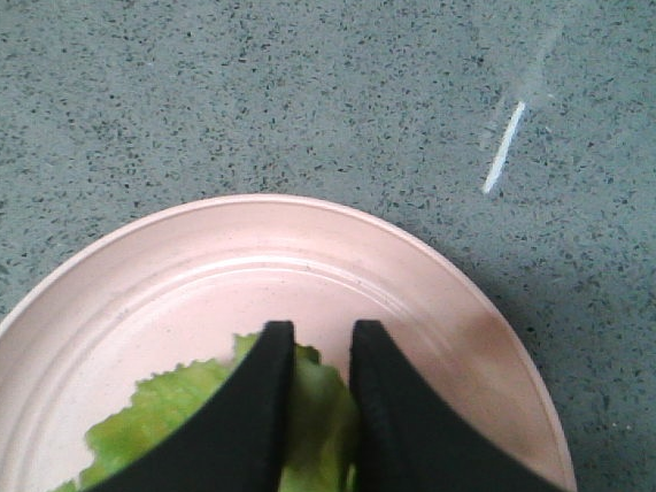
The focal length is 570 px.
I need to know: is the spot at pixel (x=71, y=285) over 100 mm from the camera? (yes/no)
Yes
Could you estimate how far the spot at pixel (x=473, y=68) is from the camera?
272 mm
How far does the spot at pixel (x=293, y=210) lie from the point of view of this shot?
214 mm
